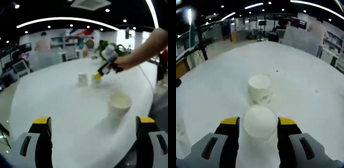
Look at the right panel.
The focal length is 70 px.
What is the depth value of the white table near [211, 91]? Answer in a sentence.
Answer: Its depth is about 23.4 cm.
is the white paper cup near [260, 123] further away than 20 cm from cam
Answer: No.
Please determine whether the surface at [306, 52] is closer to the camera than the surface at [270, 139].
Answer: No.
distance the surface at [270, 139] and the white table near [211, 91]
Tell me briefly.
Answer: Best guess: 24.9 cm.
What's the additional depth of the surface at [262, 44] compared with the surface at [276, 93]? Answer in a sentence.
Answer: It's 51.1 cm farther away.
